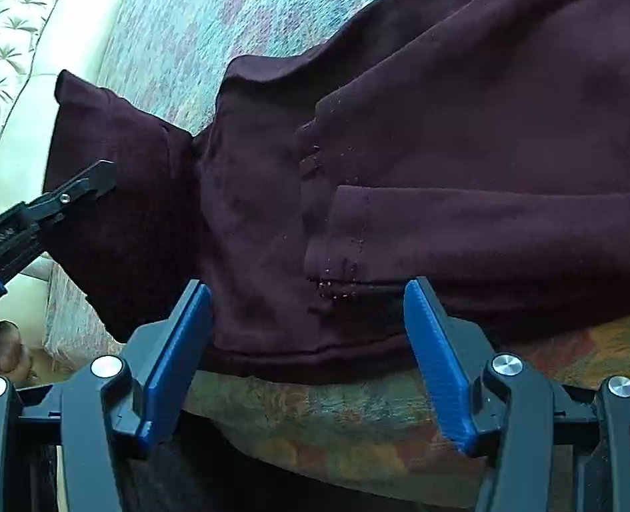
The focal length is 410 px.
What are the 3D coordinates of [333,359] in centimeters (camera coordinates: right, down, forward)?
(0.9, 5.0, 19.6)

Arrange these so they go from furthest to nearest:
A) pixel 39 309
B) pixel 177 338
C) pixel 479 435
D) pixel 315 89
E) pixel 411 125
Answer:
pixel 39 309 → pixel 315 89 → pixel 411 125 → pixel 177 338 → pixel 479 435

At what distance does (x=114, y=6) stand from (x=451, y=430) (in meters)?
1.689

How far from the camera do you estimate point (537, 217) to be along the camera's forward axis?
0.408ft

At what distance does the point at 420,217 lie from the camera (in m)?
0.161

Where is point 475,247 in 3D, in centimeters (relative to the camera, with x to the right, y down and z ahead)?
(5.8, -0.2, 14.0)

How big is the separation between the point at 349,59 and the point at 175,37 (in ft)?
1.516

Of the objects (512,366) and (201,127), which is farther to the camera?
(201,127)

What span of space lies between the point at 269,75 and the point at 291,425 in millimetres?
221

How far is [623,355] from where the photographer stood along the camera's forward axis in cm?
10.8

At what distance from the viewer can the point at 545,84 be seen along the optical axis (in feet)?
0.430

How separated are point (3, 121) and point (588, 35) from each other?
1.473m

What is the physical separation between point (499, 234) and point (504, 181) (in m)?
0.025

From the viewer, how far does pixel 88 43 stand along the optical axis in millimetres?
1158

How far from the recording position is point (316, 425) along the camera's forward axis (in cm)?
21.0

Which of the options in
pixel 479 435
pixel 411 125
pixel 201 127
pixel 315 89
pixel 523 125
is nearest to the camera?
pixel 479 435

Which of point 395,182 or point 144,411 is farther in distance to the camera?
point 395,182

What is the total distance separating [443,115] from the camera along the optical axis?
16.6 centimetres

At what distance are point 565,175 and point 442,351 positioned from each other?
8.5 centimetres

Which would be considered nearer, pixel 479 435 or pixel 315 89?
pixel 479 435

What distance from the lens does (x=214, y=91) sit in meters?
0.364

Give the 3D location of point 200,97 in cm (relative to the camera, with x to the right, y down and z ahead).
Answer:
(-12.0, -16.2, 39.1)

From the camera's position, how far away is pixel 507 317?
5.49 inches
